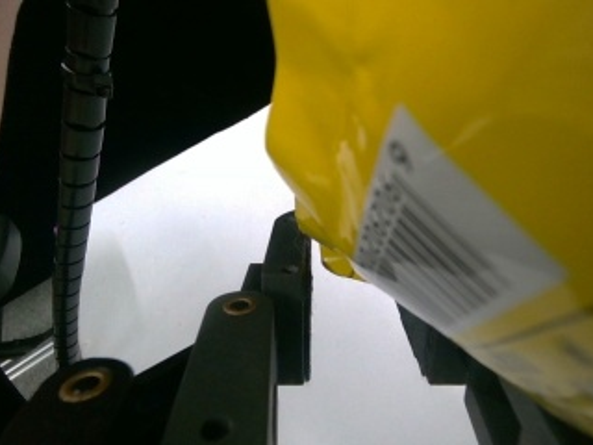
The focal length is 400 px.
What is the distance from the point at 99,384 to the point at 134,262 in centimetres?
29.1

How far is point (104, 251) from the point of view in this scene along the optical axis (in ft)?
1.18

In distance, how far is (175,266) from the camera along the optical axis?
0.32 meters

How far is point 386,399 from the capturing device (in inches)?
7.94

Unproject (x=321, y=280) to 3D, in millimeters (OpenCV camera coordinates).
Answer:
(17, 38, 264)

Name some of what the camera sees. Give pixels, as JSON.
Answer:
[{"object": "bag", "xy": [504, 112]}]

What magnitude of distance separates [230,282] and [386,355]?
0.403ft

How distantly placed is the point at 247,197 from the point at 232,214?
20 mm

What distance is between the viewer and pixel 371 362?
0.22 metres

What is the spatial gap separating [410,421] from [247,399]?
16.4cm

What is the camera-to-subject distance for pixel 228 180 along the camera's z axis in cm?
37.0

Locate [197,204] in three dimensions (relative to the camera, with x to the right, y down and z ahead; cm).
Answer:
(-8.7, -1.5, 36.2)

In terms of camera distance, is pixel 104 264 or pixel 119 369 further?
pixel 104 264

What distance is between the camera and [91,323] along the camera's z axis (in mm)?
304

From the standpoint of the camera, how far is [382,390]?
0.673 ft

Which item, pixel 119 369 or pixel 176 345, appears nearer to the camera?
pixel 119 369

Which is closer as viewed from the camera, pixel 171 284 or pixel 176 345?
pixel 176 345

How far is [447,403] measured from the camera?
0.19m
